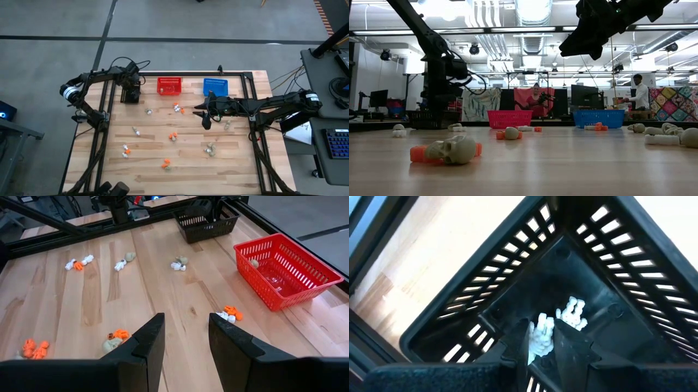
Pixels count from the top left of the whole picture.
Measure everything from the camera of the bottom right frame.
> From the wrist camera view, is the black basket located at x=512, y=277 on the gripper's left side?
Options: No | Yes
Yes
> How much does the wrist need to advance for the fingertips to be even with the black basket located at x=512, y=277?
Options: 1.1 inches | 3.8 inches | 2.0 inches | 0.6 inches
0.6 inches
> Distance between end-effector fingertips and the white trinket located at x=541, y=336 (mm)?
6 millimetres
